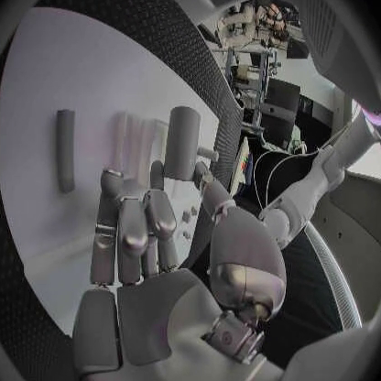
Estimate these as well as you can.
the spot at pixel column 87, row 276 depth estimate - 11.1 centimeters
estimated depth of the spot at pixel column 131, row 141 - 11.9 centimeters
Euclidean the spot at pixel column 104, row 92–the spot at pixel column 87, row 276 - 18.1 centimeters
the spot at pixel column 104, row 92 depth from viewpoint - 8.4 centimeters
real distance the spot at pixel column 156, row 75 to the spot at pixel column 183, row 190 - 18.0 centimeters
